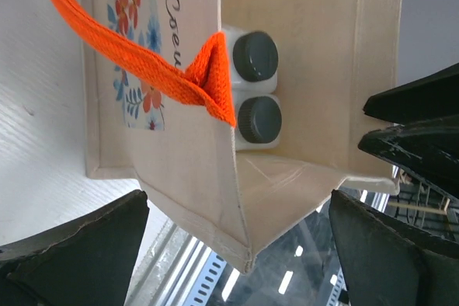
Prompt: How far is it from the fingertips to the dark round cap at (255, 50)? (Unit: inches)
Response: 4.5 inches.

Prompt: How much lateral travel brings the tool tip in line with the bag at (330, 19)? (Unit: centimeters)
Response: Right 6.9 centimeters.

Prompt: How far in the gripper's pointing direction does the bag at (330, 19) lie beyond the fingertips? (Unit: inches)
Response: 6.0 inches.

